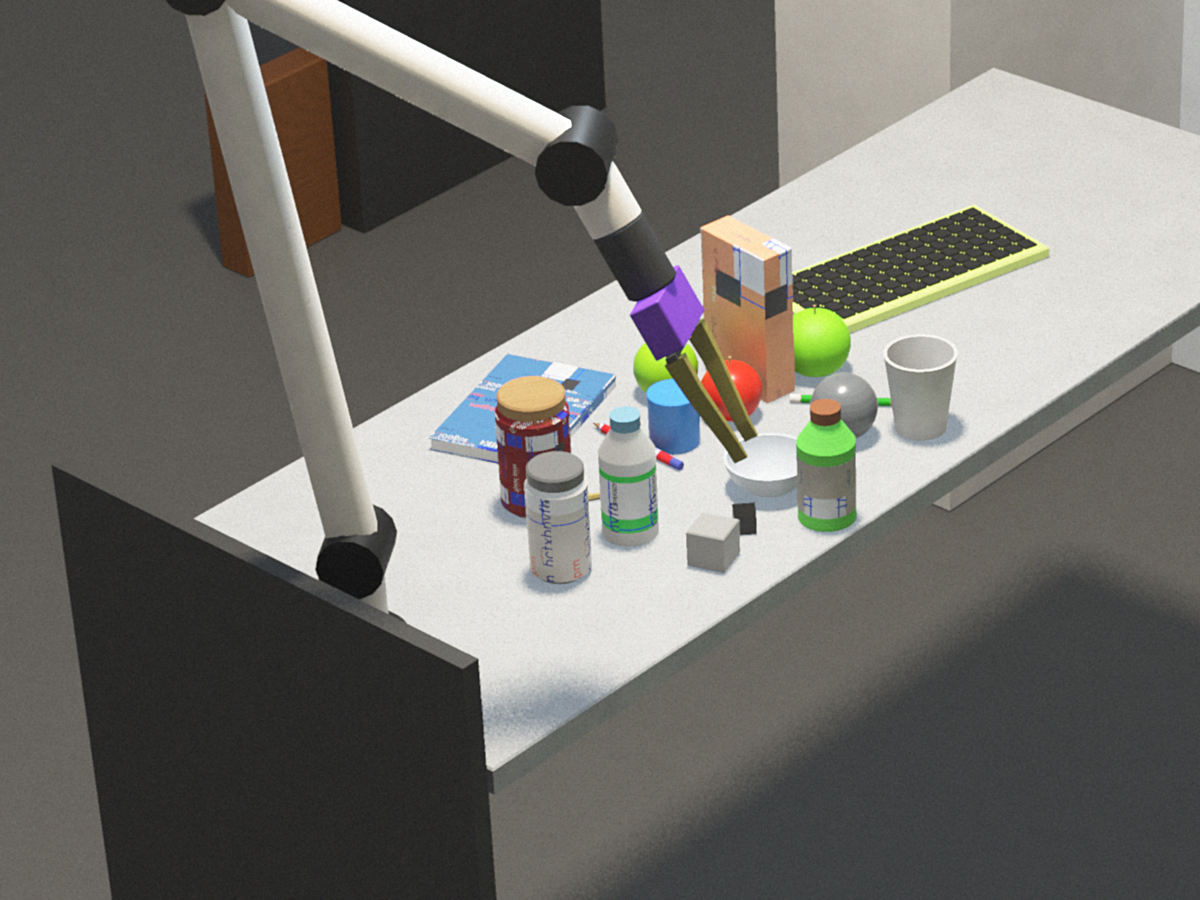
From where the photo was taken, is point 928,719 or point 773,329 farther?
point 928,719

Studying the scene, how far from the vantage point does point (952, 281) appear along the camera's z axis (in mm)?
4165

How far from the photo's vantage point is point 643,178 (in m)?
6.396

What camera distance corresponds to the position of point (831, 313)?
13.170 feet

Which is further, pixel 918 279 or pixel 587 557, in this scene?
pixel 918 279

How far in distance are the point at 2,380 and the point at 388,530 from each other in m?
2.474

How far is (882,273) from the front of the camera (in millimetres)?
4182

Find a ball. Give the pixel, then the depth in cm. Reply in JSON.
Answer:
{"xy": [850, 400], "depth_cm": 387.7}

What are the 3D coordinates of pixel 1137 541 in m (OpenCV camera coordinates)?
(0.745, 0.127, 5.385)

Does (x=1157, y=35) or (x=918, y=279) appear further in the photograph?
(x=1157, y=35)

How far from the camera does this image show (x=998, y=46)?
5.181m

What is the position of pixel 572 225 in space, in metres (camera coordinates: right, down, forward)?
(-0.044, -0.362, 6.266)

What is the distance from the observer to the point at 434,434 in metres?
3.939

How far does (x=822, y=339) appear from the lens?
3.988 metres

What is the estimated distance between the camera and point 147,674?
373.1 cm

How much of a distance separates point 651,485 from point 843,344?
0.355 m

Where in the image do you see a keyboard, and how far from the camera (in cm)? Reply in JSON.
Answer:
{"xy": [914, 267], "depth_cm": 419.0}

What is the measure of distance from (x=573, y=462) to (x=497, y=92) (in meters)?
0.476

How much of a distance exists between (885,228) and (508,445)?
707mm
